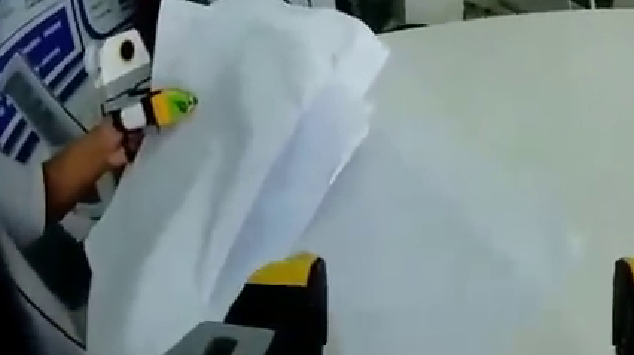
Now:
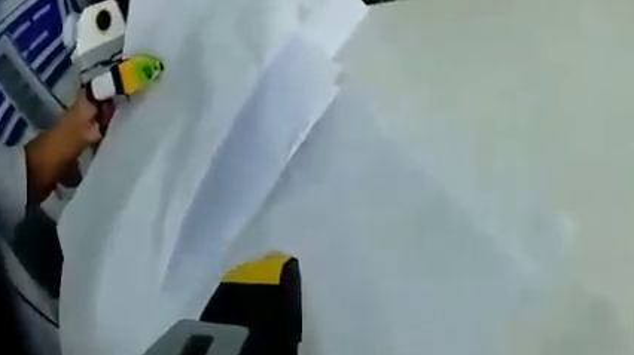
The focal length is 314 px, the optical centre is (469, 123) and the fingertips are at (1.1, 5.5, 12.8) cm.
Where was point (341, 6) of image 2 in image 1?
[366, 50]
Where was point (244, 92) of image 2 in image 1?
[284, 131]
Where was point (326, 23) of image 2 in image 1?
[352, 64]
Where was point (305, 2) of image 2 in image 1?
[335, 44]
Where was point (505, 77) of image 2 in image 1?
[518, 104]
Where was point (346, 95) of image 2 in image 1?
[373, 127]
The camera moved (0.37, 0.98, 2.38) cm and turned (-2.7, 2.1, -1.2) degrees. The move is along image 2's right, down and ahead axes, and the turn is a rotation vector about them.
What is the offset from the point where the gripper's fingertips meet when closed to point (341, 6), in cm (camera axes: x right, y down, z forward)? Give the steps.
Match in image 1: (366, 50)
Lens distortion: too large to triangulate
Depth ~ 18.9 cm
Right of the camera ~ -8.6 cm
Down from the camera ~ -7.9 cm
Offset = (right, down, depth) - fingertips = (-8.6, -7.9, 18.9) - (1.1, 5.5, 12.8) = (-9.7, -13.4, 6.1) cm
Would the fingertips close on that exact spot? no
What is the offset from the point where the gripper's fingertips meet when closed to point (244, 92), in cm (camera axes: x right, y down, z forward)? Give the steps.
Match in image 1: (284, 131)
Lens distortion: too large to triangulate
Depth ~ 13.6 cm
Right of the camera ~ -12.0 cm
Down from the camera ~ -1.6 cm
Offset = (right, down, depth) - fingertips = (-12.0, -1.6, 13.6) - (1.1, 5.5, 12.8) = (-13.1, -7.1, 0.8) cm
Would the fingertips close on that exact spot? no
